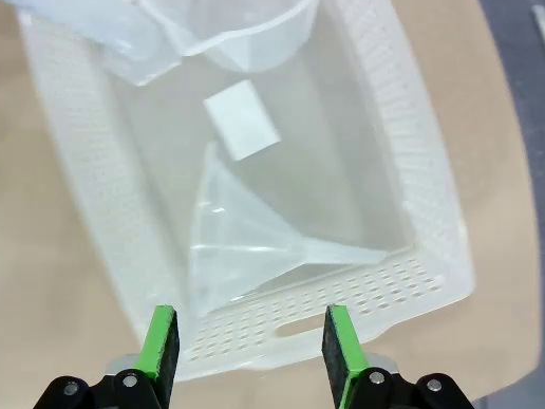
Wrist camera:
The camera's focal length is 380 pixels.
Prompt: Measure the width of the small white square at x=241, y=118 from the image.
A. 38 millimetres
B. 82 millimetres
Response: A. 38 millimetres

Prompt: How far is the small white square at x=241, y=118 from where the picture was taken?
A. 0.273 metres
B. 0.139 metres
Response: A. 0.273 metres

